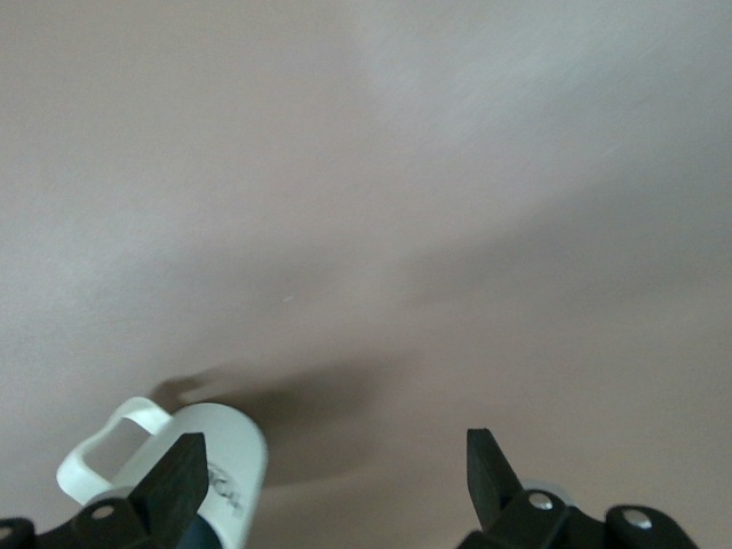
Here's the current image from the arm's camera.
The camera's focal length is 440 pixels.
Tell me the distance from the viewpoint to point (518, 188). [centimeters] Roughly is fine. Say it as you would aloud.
Twenty-nine centimetres.
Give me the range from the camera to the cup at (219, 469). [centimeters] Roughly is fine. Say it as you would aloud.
Twenty-four centimetres.
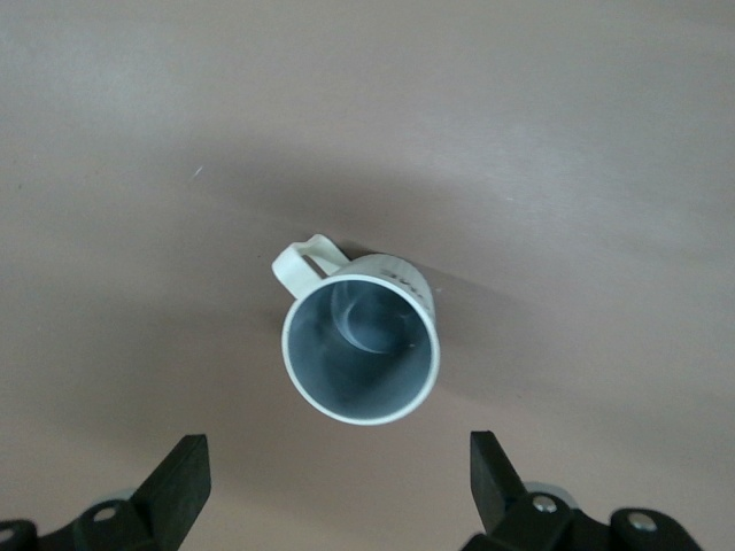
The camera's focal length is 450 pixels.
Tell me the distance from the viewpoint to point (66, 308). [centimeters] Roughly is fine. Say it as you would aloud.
Thirty-seven centimetres.
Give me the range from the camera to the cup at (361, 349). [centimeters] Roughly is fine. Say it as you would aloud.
Thirty-three centimetres.
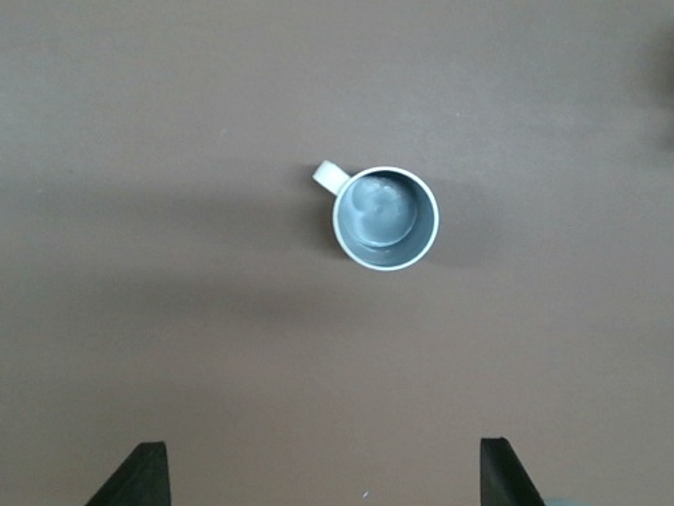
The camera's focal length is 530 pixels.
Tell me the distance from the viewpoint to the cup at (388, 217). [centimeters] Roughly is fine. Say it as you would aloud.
Fifty-one centimetres.
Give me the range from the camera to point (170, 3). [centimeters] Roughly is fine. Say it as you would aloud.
Forty-nine centimetres.
